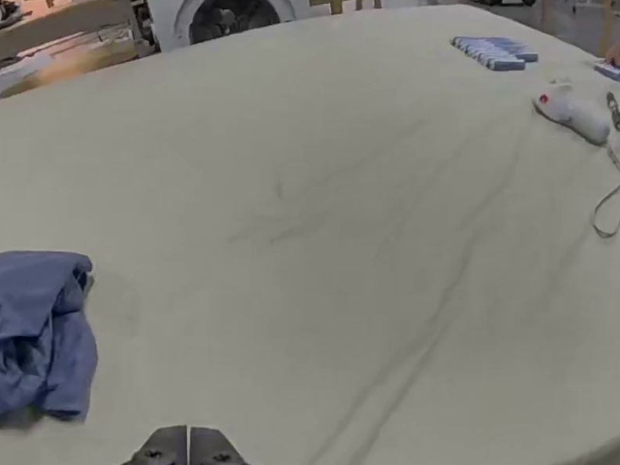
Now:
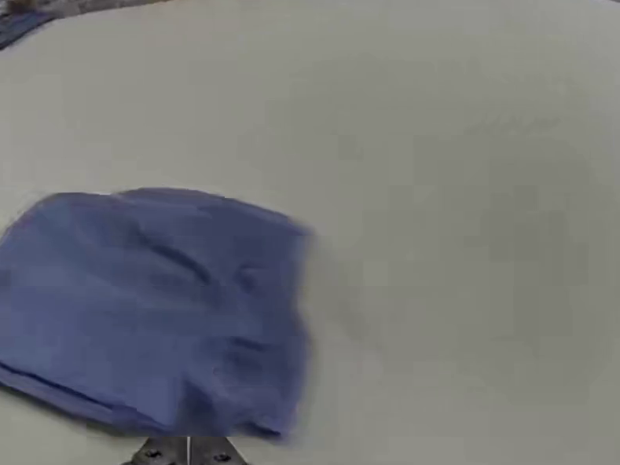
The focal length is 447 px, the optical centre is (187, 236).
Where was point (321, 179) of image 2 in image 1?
[133, 219]
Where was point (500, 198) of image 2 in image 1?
[281, 199]
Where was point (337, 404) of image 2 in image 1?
[145, 378]
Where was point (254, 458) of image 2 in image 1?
[86, 430]
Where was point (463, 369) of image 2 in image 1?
[245, 332]
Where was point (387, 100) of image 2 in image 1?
[193, 144]
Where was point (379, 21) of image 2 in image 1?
[197, 78]
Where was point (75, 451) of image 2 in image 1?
out of view
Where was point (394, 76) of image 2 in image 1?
[202, 123]
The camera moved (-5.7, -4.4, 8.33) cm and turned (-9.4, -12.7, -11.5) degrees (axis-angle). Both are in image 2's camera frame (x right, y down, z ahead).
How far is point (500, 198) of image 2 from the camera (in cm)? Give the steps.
Same point in image 1: (281, 199)
Lens distortion: too large to triangulate
Depth ≈ 30.0 cm
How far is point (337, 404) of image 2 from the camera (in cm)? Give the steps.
Same point in image 1: (145, 378)
Lens distortion: too large to triangulate
Depth ≈ 22.2 cm
